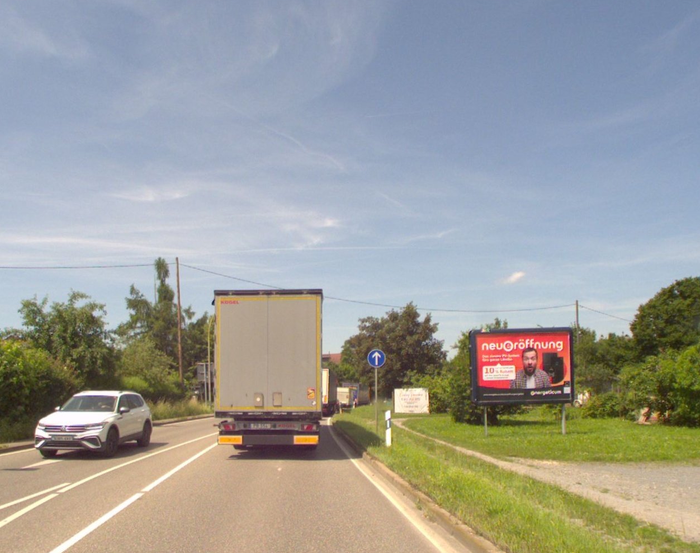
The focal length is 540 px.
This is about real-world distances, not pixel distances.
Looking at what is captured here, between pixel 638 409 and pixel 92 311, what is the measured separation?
2659 centimetres

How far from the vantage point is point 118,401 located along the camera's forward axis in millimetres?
14565

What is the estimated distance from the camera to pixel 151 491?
7.70m

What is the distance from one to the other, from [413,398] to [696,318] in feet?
115

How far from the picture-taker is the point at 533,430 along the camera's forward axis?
931 inches

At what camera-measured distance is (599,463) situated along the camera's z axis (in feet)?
49.1

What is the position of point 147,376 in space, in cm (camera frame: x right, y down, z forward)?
(-1271, 590, 3196)

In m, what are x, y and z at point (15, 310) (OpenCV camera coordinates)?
(-14.75, 1.29, 22.22)

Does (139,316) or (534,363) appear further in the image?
(139,316)

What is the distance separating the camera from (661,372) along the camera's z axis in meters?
23.7

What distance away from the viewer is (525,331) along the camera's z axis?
2172 cm

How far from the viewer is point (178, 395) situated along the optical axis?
38312mm

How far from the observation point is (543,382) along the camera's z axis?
21.4 meters

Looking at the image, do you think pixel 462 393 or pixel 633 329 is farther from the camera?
pixel 633 329

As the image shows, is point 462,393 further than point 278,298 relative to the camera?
Yes

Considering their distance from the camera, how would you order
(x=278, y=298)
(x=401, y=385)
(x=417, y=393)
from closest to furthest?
(x=278, y=298)
(x=417, y=393)
(x=401, y=385)

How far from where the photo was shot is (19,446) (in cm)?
1348

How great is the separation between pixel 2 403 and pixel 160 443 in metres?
5.52

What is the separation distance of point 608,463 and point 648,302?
2246 inches

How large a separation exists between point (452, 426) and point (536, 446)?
8.98 meters

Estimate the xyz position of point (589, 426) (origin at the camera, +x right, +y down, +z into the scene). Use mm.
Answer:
(10221, 6537, 24575)

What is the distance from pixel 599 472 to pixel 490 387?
7.96 metres

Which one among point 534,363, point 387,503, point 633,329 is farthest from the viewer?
point 633,329
